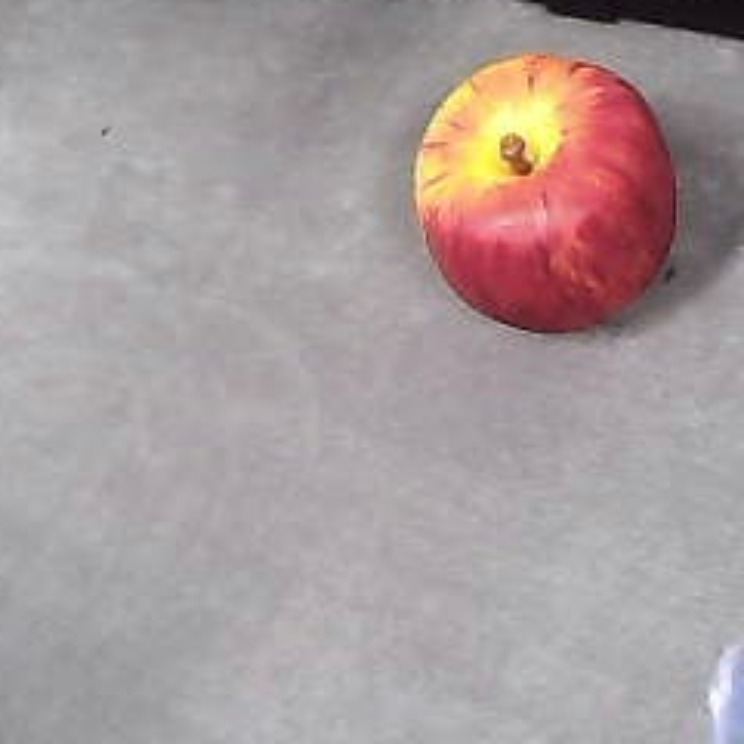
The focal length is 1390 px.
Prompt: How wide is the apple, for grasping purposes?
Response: 0.070 m

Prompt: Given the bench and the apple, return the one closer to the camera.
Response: the apple

